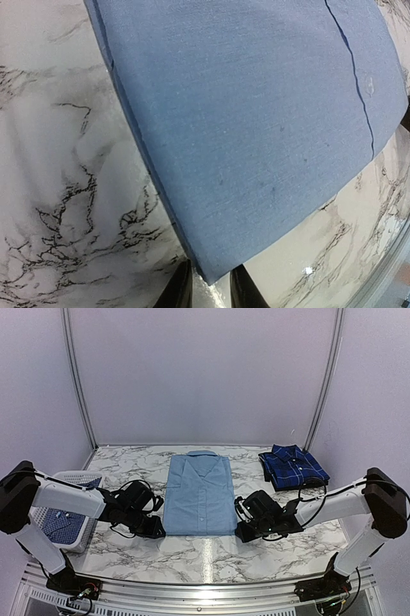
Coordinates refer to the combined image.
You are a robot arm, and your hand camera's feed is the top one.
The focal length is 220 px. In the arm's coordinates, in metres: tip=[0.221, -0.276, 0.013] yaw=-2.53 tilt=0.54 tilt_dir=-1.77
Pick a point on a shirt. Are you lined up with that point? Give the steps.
Shirt: pixel (256, 128)
Where the gripper would land: (205, 264)
Gap right in the picture ≈ 0.028 m
Gap up in the picture ≈ 0.066 m
Picture right, in the arm's axes = (cos(yaw), sin(yaw)) = (cos(-2.53), sin(-2.53)) = (-0.819, -0.574)
Picture up, in the arm's axes = (-sin(yaw), cos(yaw)) = (0.574, -0.819)
Move = gap right · picture right + gap up · picture up = 0.028 · (-0.819, -0.574) + 0.066 · (0.574, -0.819) = (0.015, -0.070) m
Goal = tip + move = (0.221, -0.276) + (0.015, -0.070) = (0.236, -0.346) m
Length of the move = √(0.015² + (-0.070)²) = 0.072 m
Lined up (within 0.02 m)? 0.072 ≥ 0.02, so no
